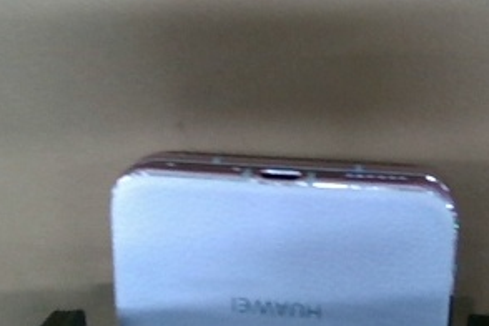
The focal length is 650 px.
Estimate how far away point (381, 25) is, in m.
0.14
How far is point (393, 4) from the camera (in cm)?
13.9
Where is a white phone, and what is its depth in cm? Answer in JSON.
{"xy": [285, 285], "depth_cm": 13.7}
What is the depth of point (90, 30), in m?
0.14
